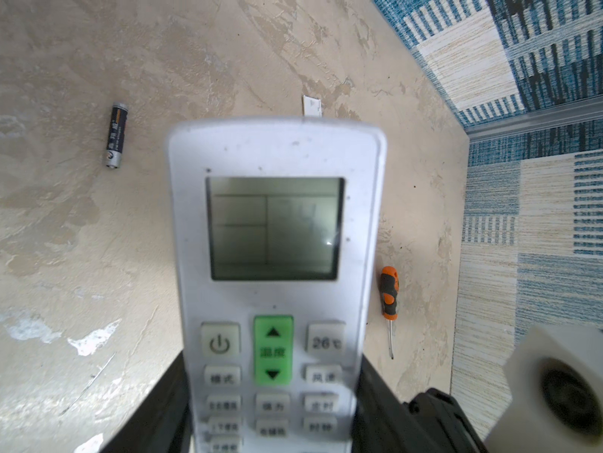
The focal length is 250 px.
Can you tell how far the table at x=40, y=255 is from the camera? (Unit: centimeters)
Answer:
13.9
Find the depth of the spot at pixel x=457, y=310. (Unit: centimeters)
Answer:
71.4
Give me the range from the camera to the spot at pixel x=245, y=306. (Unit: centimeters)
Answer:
6.7
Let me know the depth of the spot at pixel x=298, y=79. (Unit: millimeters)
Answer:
291
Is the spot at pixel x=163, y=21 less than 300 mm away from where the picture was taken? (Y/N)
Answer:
Y
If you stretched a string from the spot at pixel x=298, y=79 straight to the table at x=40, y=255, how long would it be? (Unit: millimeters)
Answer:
282
